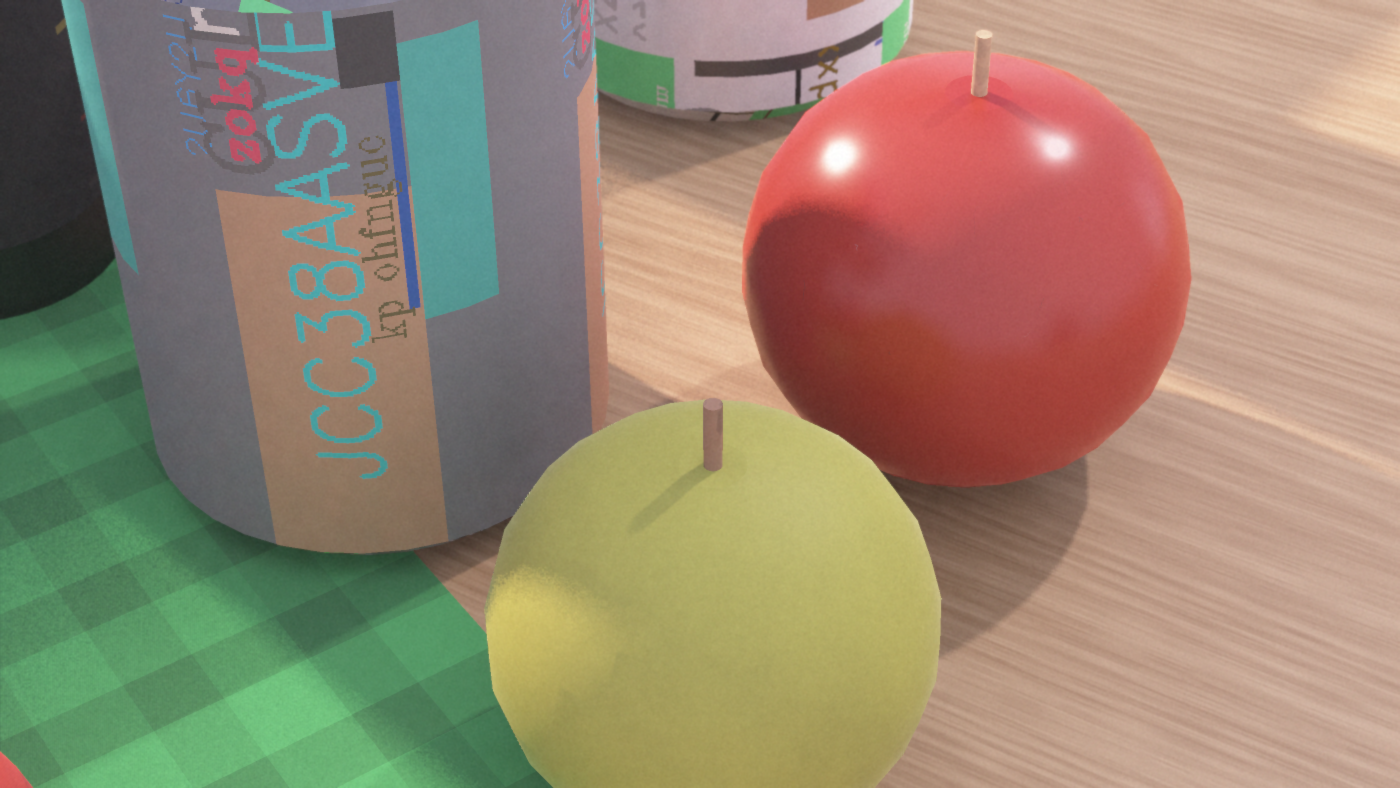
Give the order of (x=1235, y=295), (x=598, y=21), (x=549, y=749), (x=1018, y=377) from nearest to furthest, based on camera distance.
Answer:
(x=549, y=749) < (x=1018, y=377) < (x=1235, y=295) < (x=598, y=21)

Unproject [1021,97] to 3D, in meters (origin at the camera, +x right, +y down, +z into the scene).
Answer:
(0.049, -0.045, 0.336)

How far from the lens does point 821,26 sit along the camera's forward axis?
0.440 m

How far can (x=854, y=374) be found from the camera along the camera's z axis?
1.094 ft

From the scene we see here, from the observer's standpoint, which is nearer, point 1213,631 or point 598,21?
point 1213,631

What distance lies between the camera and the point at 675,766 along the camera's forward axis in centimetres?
27.5

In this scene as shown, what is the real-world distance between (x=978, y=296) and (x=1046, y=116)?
3.2cm

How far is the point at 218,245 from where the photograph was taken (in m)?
0.312

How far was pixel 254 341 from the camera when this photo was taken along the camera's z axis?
12.65 inches

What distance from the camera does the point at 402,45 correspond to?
11.49 inches

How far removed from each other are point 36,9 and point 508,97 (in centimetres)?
11.4

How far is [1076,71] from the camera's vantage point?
0.470 metres

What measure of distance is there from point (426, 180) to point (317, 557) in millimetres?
77

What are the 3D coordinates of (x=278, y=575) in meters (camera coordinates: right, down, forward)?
(-0.067, 0.029, 0.351)

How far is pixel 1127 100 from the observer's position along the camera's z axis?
461mm

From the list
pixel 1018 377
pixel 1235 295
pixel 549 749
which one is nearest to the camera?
pixel 549 749

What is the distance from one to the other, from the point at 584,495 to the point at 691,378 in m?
0.107

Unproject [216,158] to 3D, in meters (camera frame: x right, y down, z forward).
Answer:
(-0.066, -0.032, 0.302)

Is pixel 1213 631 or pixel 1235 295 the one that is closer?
pixel 1213 631

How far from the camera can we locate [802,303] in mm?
336

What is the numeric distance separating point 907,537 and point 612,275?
138 mm

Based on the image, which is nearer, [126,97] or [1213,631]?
[126,97]

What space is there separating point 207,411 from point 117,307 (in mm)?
80
